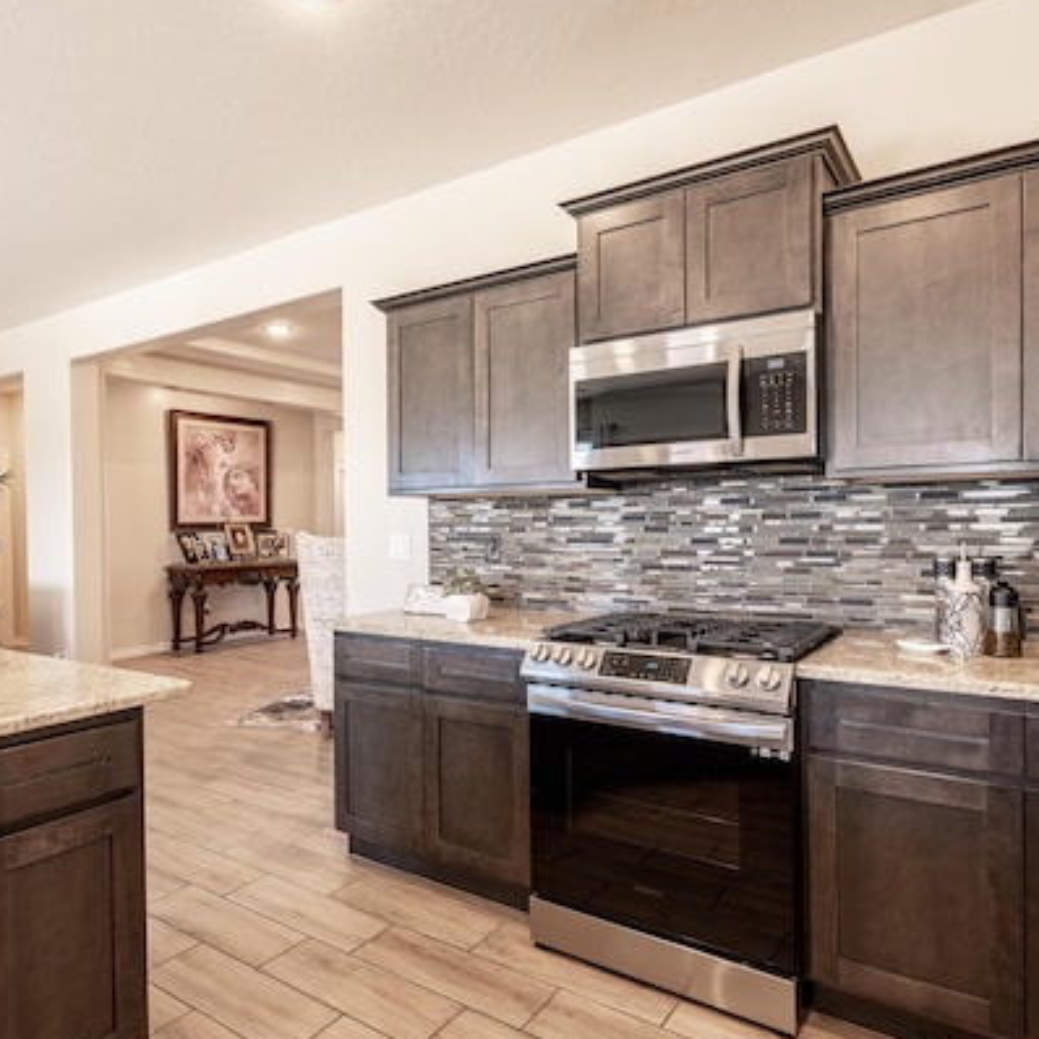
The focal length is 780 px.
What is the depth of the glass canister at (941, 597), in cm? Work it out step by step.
Edges: (946, 556), (940, 642)
True span ≈ 23.6 cm
Span in the image = √((946 − 940)² + (642 − 556)²) = 86 px
Distance = focal length × true span ÷ span in the image = 780 × 23.6 ÷ 86 = 214.0 cm
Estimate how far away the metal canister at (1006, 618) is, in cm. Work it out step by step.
Edges: (1007, 581), (1004, 657)
True span ≈ 19.0 cm
Span in the image = √((1007 − 1004)² + (657 − 581)²) = 76 px
Distance = focal length × true span ÷ span in the image = 780 × 19.0 ÷ 76 = 195.0 cm
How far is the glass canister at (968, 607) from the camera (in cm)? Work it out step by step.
Edges: (970, 558), (963, 659)
True span ≈ 25.5 cm
Span in the image = √((970 − 963)² + (659 − 558)²) = 101 px
Distance = focal length × true span ÷ span in the image = 780 × 25.5 ÷ 101 = 196.9 cm
